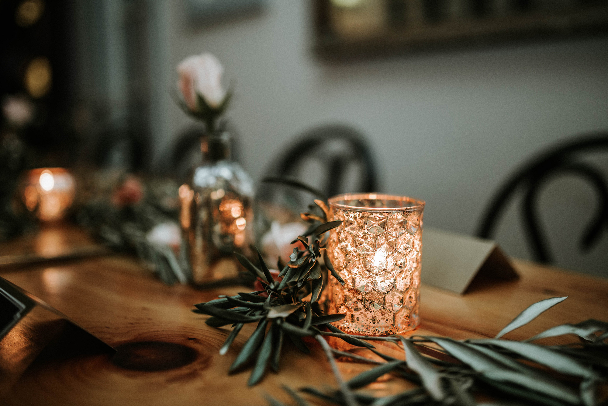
[request] I'm curious how wide the glass bud vase @ 215,212 is.
[reply] 61 mm
[request] Need depth of the kraft paper tent card @ 461,260 from the camera.
[reply] 468 mm
[request] i need the depth for the glass bud vase @ 215,212
[reply] 477 mm
[request] Along its longest axis, how long is the glass bud vase @ 215,212?
[reply] 127 mm
[request] Tell me the actual length of the mercury glass votive holder @ 375,262.
[reply] 93 mm
[request] will need to grip the mercury glass votive holder @ 375,262, how wide is it
[reply] 57 mm
